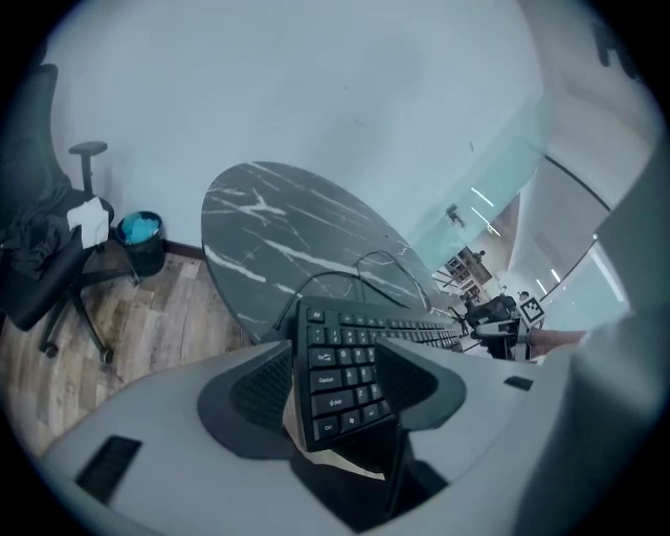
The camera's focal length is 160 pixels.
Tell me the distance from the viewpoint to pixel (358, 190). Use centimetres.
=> It's about 77.1 centimetres away.
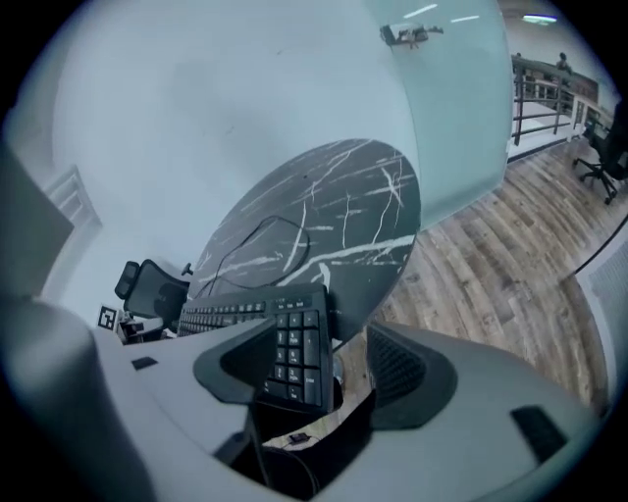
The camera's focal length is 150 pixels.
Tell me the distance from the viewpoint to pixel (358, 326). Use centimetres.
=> It's about 14.5 centimetres away.
